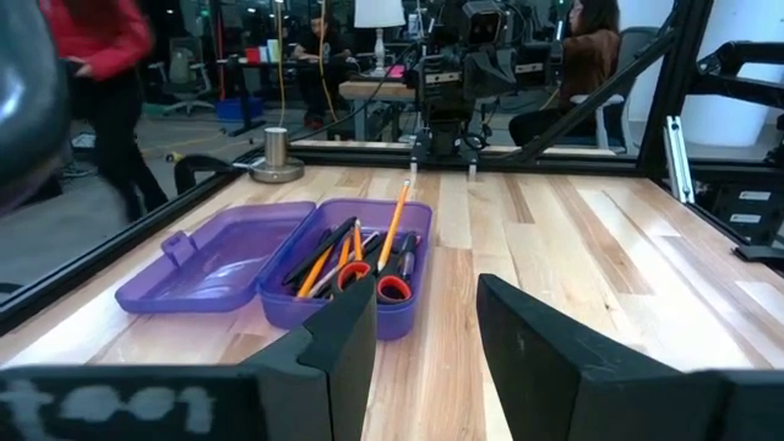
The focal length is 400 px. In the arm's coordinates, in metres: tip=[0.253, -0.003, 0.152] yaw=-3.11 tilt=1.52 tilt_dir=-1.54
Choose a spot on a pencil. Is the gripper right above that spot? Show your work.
Pencil: pixel (387, 240)
Spot straight below the gripper: below the picture
Error right in the picture ≈ -0.016 m
Error up in the picture ≈ 0.280 m
Picture right, in the arm's axes = (cos(yaw), sin(yaw)) = (cos(-3.11), sin(-3.11)) = (-1.000, -0.032)
Picture up, in the arm's axes = (-sin(yaw), cos(yaw)) = (0.032, -1.000)
Move = error right * picture right + error up * picture up = -0.016 * (-1.000, -0.032) + 0.280 * (0.032, -1.000) = (0.025, -0.279) m
Target = tip + move = (0.253, -0.003) + (0.025, -0.279) = (0.278, -0.282) m
Length of the move = sqrt(0.025^2 + (-0.279)^2) = 0.280 m
Lined up (within 0.02 m)? 0.280 >= 0.02, so no
